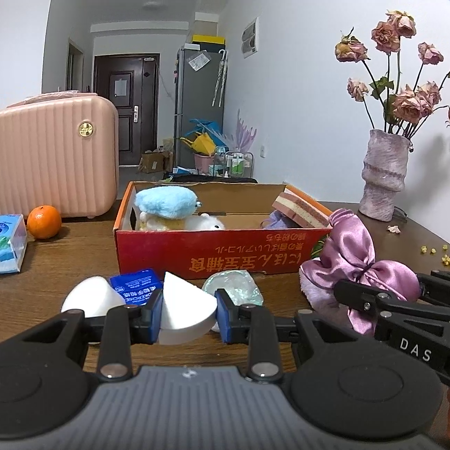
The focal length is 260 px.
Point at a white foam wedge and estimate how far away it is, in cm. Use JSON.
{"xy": [187, 315], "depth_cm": 13.4}
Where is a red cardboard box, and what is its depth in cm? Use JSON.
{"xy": [220, 251], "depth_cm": 31.0}
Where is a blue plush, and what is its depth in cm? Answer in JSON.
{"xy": [166, 203], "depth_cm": 32.5}
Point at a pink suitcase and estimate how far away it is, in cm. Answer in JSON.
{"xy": [47, 159], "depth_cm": 40.8}
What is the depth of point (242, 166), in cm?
196.0
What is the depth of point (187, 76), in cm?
258.1
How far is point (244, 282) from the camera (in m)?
0.23
